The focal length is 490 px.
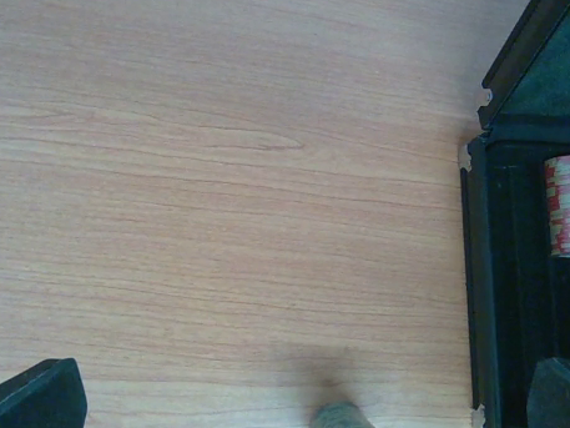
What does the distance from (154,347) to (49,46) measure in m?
0.228

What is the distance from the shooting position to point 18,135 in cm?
34.2

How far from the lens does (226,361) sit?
1.060 feet

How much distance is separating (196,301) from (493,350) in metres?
0.195

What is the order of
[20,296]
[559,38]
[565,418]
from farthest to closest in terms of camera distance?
[20,296] > [559,38] > [565,418]

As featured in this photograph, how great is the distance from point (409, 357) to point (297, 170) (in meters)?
0.153

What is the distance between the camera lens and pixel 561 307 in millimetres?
335

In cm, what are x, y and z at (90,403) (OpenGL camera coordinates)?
(-12.3, -12.0, -31.1)

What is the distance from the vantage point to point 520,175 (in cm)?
34.7

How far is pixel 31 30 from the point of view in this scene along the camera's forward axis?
1.175 ft

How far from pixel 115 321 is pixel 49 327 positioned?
1.63 inches

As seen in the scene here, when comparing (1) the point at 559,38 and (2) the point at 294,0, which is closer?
(1) the point at 559,38

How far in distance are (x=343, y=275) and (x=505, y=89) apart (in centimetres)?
16.1

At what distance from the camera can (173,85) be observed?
14.14 inches

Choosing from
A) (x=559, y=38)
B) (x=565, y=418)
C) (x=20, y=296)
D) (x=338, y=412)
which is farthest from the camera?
(x=20, y=296)

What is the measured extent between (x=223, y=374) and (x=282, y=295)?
0.065 meters

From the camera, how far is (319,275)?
34.0cm

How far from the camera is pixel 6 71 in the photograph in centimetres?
35.0

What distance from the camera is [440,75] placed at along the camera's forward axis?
380mm

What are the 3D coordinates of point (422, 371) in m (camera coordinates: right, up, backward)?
(0.095, -0.108, -0.332)

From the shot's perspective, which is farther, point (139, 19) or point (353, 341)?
point (139, 19)

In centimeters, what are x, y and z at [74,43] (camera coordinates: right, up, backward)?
(-15.3, 12.5, -35.9)

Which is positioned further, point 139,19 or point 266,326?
point 139,19
